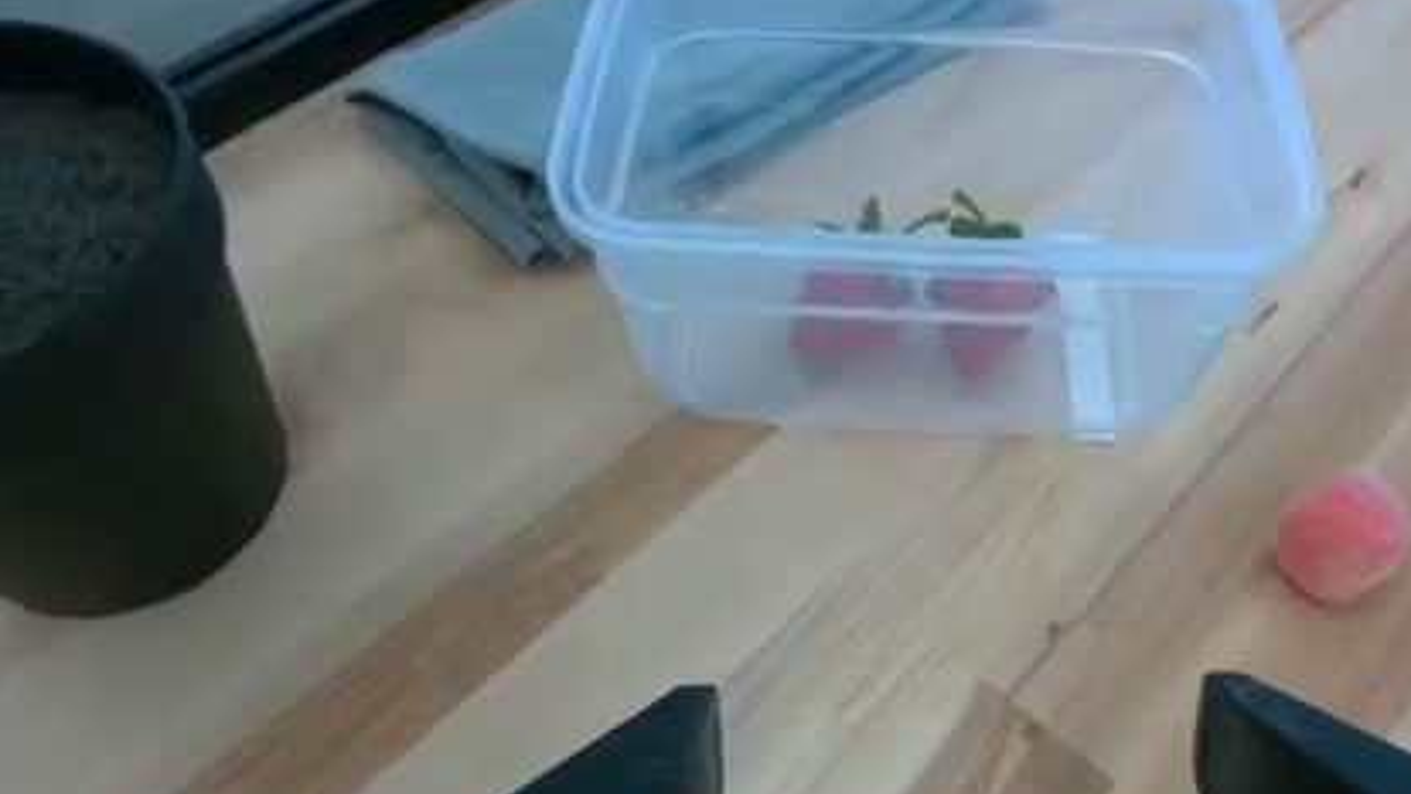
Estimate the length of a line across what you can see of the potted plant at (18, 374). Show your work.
Actual span: about 13.3 cm
Edge pixels: (18, 25), (18, 601)
Span in pixels = 601 - 25 = 576 px
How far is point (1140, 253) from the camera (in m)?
0.236
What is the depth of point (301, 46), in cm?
38.0
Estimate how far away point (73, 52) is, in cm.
24.9
